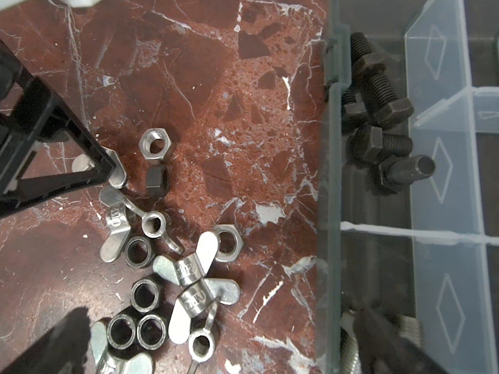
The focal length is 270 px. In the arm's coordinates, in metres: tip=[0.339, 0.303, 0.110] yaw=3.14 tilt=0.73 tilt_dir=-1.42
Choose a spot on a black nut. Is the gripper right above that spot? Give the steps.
Black nut: at (156, 178)
Spot straight below the gripper: (233, 283)
Gap right in the image ≈ -0.052 m
Gap up in the image ≈ 0.066 m
Image right, in the arm's axes = (cos(yaw), sin(yaw)) = (cos(3.14), sin(3.14)) = (-1.000, 0.002)
Image up, in the arm's axes = (-sin(yaw), cos(yaw)) = (-0.002, -1.000)
Move = gap right × image right + gap up × image up = -0.052 × (-1.000, 0.002) + 0.066 × (-0.002, -1.000) = (0.052, -0.066) m
Target = tip + move = (0.339, 0.303) + (0.052, -0.066) = (0.391, 0.237) m
Length of the move = √(0.052² + (-0.066)²) = 0.084 m
Lined up (within 0.02 m)? 0.084 ≥ 0.02, so no
